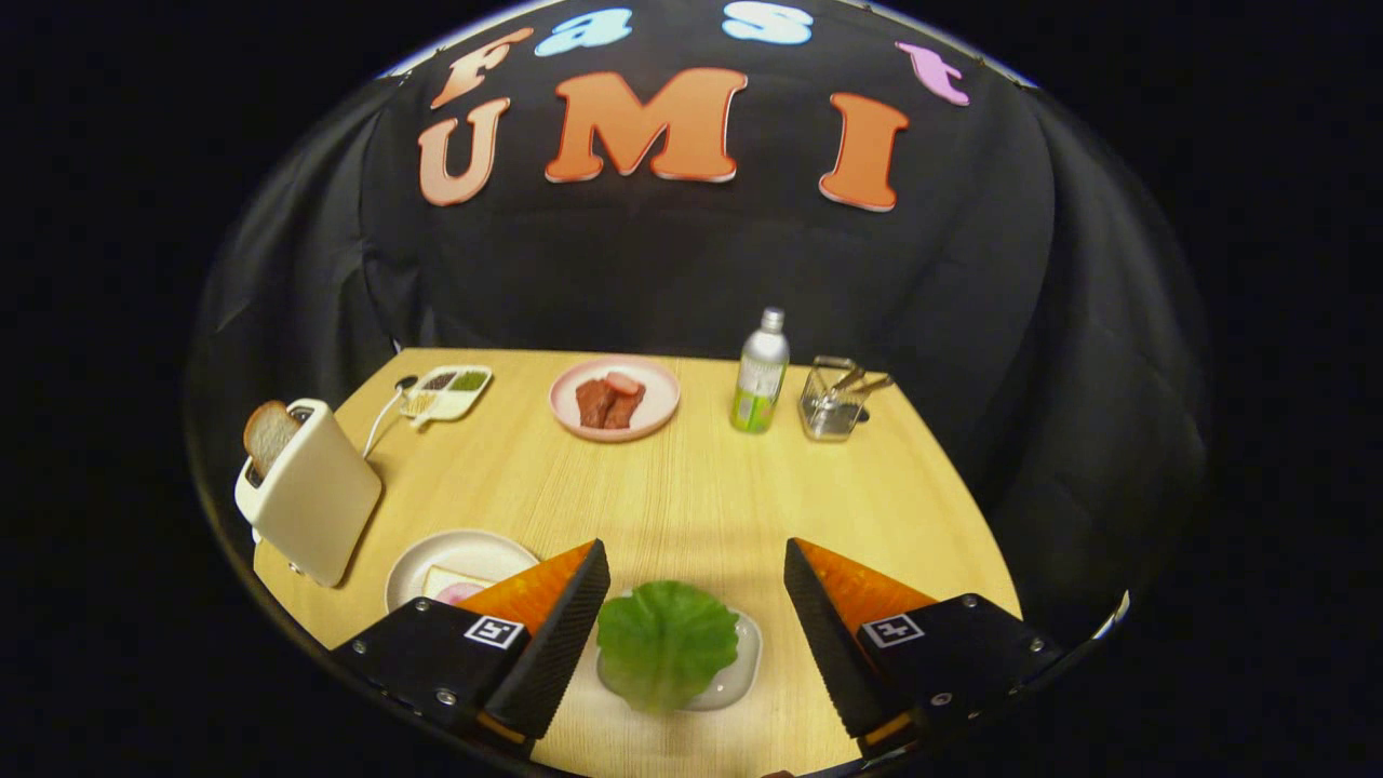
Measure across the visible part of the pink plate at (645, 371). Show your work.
Real size ≈ 21.1 cm
Edge pixels: (549, 398), (679, 398)
Size in the image = 679 - 549 = 130 px
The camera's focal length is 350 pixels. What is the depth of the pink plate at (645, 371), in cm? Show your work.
Distance from the camera = focal length * real size / size in the image = 350 * 21.1 / 130 = 56.8 cm
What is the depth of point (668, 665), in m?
0.206
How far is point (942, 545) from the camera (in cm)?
32.9
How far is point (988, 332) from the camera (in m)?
0.619
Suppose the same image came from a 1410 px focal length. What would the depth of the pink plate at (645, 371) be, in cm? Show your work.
Distance from the camera = focal length * real size / size in the image = 1410 * 21.1 / 130 = 228.9 cm
